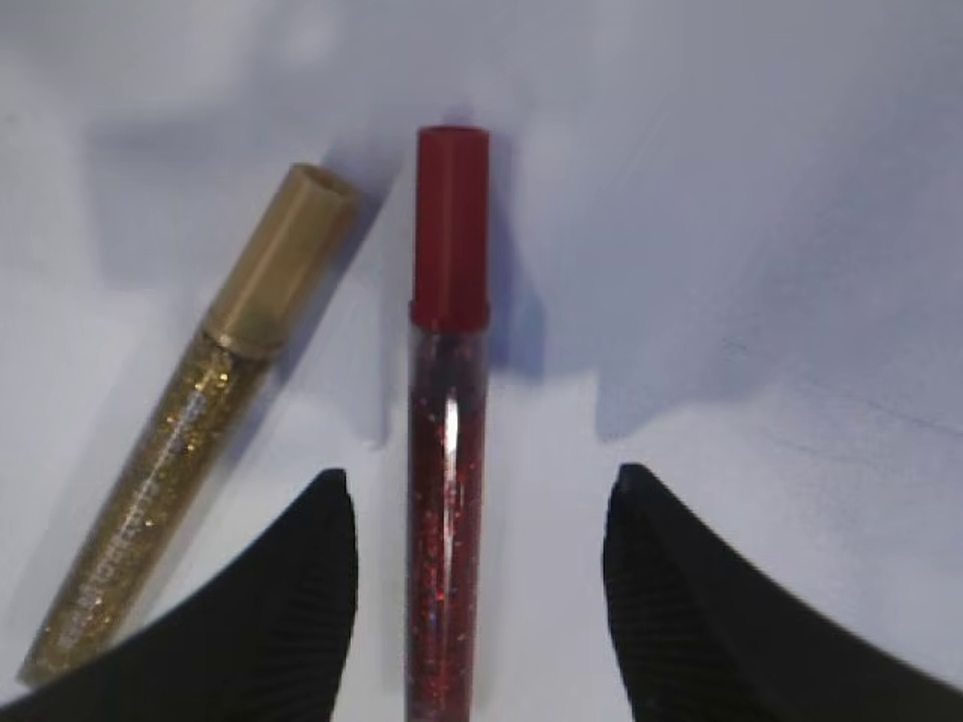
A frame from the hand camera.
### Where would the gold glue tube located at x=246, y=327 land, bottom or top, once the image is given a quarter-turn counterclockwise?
bottom

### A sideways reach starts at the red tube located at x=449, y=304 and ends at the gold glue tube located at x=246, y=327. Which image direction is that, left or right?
left

